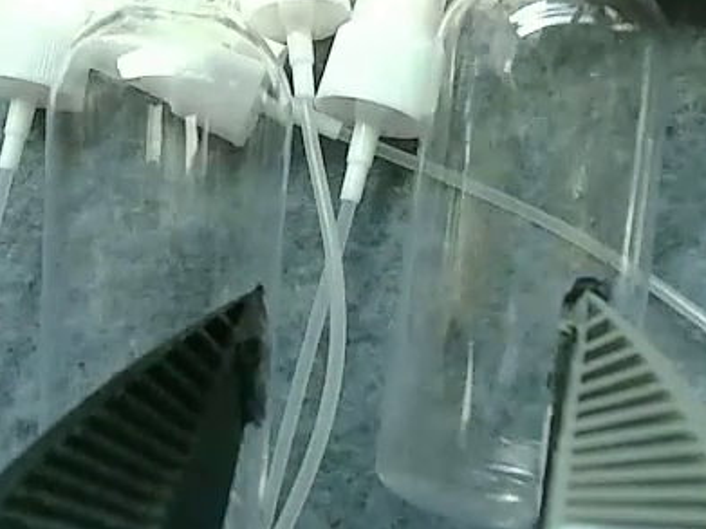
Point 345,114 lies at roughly 16.1 cm from the camera.
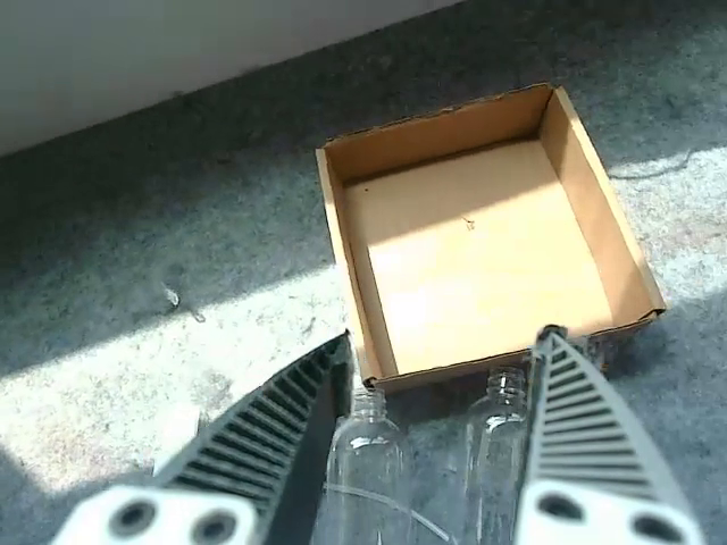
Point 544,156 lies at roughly 34.2 cm from the camera.
